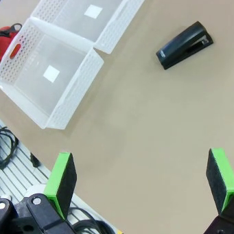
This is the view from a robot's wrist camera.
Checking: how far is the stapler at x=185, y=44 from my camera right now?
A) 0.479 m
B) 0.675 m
A)
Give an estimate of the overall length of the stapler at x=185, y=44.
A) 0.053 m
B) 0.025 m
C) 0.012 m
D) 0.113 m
D)
